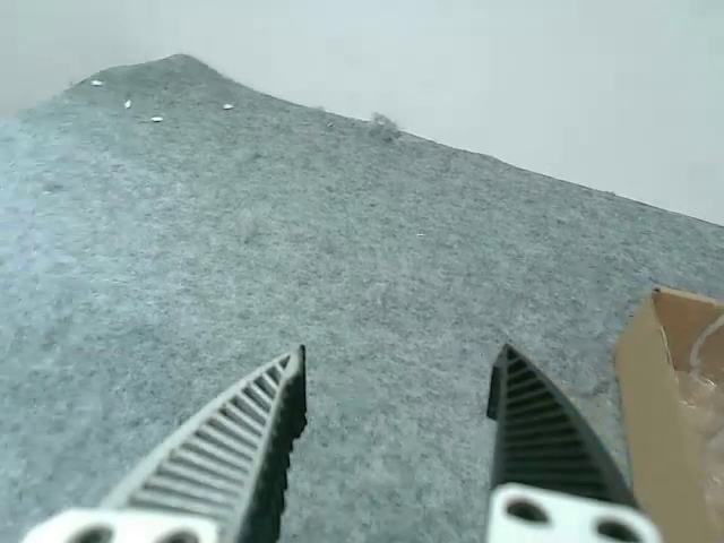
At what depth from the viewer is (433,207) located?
0.32 m

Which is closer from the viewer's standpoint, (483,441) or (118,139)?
(483,441)

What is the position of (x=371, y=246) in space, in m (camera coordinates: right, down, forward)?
(0.006, -0.016, 0.287)

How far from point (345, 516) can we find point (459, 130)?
1.103 feet

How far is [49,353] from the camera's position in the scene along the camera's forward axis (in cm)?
22.8

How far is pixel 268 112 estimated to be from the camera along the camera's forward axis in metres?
0.37

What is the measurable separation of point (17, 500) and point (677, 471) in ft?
0.82

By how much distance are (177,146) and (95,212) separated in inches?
2.87

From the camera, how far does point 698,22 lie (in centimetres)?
34.4

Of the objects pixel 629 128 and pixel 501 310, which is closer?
pixel 501 310

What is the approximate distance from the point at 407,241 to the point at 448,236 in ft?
0.08

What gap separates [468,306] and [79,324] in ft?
0.62

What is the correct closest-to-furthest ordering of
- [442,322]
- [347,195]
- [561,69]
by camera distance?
1. [442,322]
2. [347,195]
3. [561,69]

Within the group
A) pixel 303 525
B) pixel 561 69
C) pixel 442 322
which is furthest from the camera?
pixel 561 69

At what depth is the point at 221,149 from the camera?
0.34 meters

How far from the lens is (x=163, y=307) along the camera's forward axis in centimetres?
24.9

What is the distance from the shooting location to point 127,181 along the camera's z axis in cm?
30.8

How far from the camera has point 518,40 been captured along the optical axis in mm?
403

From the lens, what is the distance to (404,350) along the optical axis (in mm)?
243

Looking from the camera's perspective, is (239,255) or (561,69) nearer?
(239,255)

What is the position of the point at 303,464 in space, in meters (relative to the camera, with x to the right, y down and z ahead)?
(-0.023, 0.075, 0.203)

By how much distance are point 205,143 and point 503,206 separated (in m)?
0.20

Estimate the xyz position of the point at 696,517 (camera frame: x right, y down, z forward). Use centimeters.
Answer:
(12.3, 8.9, 18.6)
